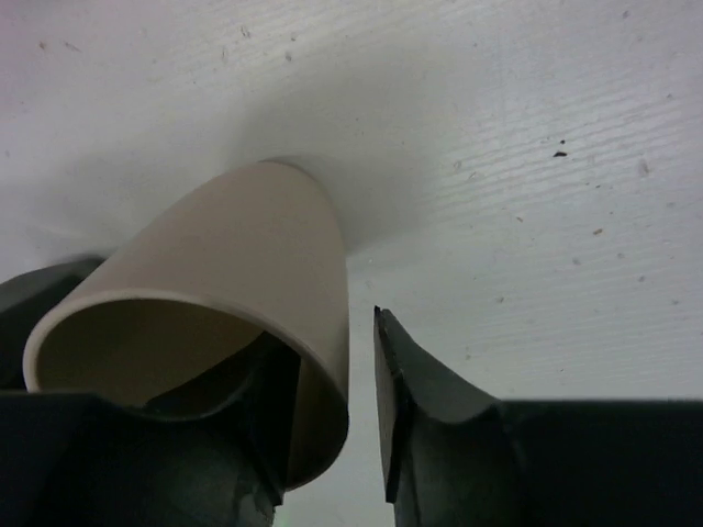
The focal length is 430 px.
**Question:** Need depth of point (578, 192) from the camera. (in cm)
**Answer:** Approx. 17.3 centimetres.

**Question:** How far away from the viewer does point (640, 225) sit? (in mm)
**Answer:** Approx. 176 millimetres.

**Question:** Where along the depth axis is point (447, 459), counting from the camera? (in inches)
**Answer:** Approx. 2.1 inches.

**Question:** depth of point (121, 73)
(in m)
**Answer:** Approx. 0.173 metres.

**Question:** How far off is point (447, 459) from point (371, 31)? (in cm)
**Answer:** Approx. 15.0 centimetres.

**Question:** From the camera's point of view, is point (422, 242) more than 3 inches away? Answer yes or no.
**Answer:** Yes.

